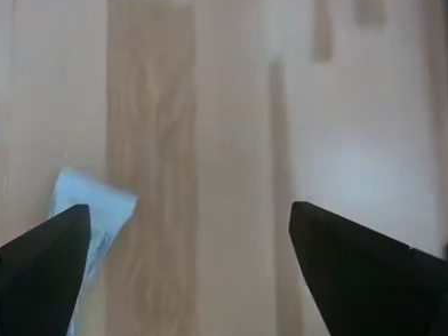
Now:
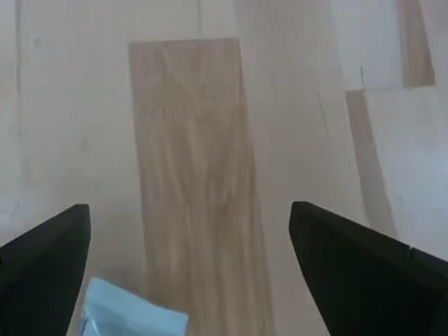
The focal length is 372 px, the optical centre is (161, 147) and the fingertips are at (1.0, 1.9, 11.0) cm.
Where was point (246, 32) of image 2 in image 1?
out of view
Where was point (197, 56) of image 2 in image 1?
[161, 11]
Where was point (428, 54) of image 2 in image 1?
[330, 36]
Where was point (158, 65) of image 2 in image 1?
[129, 14]
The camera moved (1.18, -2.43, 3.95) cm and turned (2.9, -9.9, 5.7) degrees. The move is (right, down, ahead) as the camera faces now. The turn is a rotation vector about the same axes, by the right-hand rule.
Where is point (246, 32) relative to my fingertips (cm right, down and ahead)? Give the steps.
Match in image 1: out of view, so can't triangulate
Depth by eye ≈ 15.5 cm
Right of the camera = (x - centre x) · depth / focal length = (246 - 161) · 15.5 / 372 = 3.5 cm
Down from the camera = (y - centre y) · depth / focal length = (32 - 147) · 15.5 / 372 = -4.8 cm
Offset = (right, down, depth) - fingertips = (3.5, -4.8, 15.5) - (1.0, 1.9, 11.0) = (2.5, -6.7, 4.5) cm
Is that point where the fingertips would close? no
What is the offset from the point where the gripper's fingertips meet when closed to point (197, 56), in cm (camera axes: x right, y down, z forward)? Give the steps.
Match in image 1: (161, 11)
Lens distortion: small
With the camera's turn undone = (161, 11) rotated by (-2.9, 9.9, -5.7) degrees = (213, 28)
Shift in y = 28 - 56 = -28 px
Pixels from centre = 28 - 147 = -119 px
Depth = (focal length · move down - pixels from centre · move ahead) / shift = (372 · (-2.43) - (-119) · 3.95) / (-28) = (-903.96 - (-470.05)) / (-28) = -433.91 / (-28) = 15.5 cm
Right of the camera = (x - centre x) · depth / focal length = (197 - 161) · 15.5 / 372 = 1.5 cm
Down from the camera = (y - centre y) · depth / focal length = (56 - 147) · 15.5 / 372 = -3.8 cm
Offset = (right, down, depth) - fingertips = (1.5, -3.8, 15.5) - (1.0, 1.9, 11.0) = (0.5, -5.7, 4.5) cm
Is that point where the fingertips would close? no
